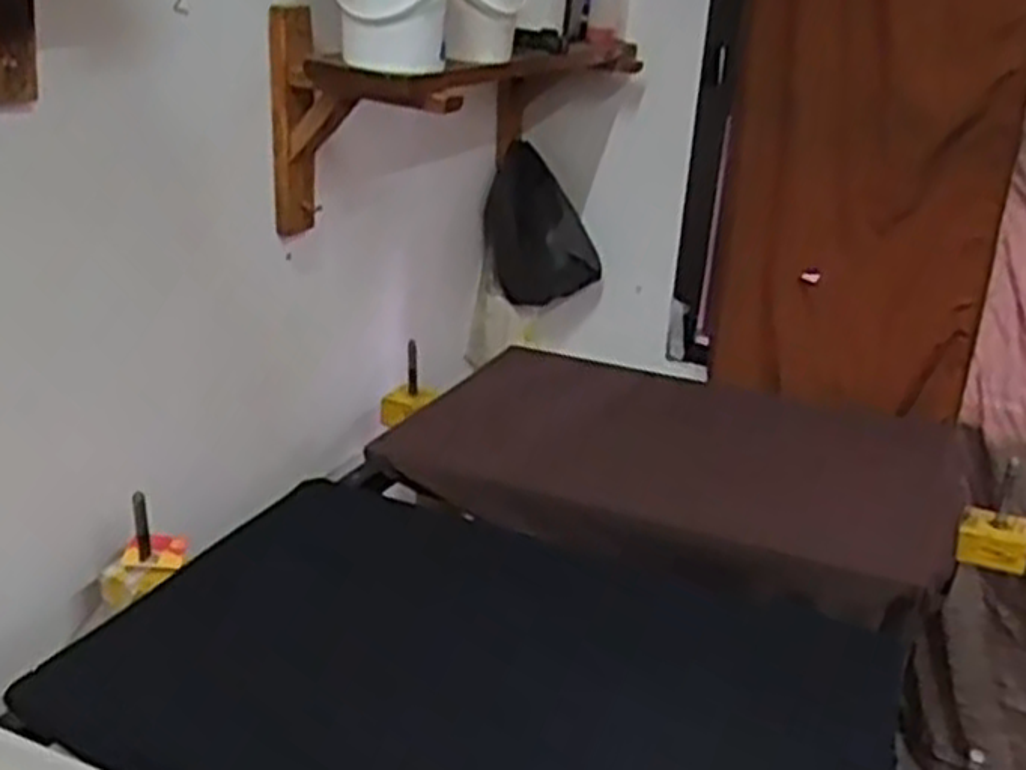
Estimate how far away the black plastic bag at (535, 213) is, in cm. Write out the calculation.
Endpoints: (512, 142), (585, 288)
True span ~ 24.6 cm
Span in the image = sqrt((585 - 512)**2 + (288 - 142)**2) = 163 px
Focal length ~ 1060 px
Distance = focal length * true span / span in the image = 1060 * 24.6 / 163 = 160.0 cm
